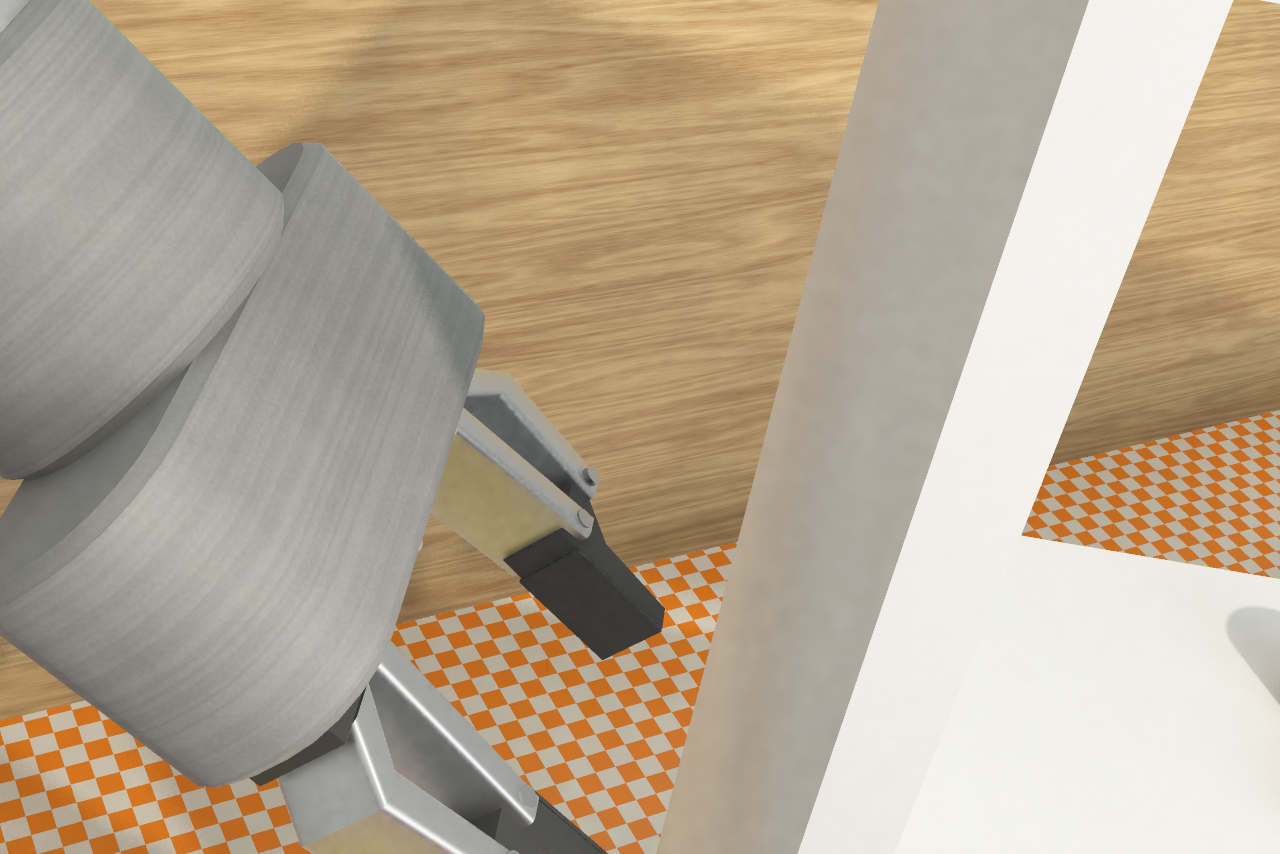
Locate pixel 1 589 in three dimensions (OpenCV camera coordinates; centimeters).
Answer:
(-9.9, 2.5, 26.2)

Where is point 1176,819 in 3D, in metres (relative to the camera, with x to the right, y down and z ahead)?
(0.115, 0.084, 0.361)

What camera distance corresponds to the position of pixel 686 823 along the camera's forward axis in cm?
44.6

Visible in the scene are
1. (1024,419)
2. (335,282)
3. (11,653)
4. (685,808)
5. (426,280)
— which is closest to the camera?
(1024,419)

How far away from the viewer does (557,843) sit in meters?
0.321

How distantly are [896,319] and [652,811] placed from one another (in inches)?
15.94

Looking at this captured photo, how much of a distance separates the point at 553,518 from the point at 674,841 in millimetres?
138

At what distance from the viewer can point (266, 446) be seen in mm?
279

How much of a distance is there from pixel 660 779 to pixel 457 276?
20.8cm

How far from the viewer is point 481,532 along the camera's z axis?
0.375 meters

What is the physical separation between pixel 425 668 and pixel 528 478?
32.8 centimetres

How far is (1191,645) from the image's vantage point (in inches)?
16.00

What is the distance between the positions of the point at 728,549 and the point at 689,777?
30.9 cm

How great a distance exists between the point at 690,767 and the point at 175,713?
21.1 cm

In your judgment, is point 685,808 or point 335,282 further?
point 685,808

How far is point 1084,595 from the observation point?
1.361 ft

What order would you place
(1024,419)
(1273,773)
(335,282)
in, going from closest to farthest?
(1024,419) → (335,282) → (1273,773)

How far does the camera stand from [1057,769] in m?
0.367

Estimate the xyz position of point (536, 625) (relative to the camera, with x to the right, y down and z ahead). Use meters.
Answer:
(-0.043, 0.083, 0.705)

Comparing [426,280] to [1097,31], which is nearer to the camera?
[1097,31]

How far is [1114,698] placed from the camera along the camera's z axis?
388 mm

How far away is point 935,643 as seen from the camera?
24.5 centimetres

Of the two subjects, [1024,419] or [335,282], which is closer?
[1024,419]
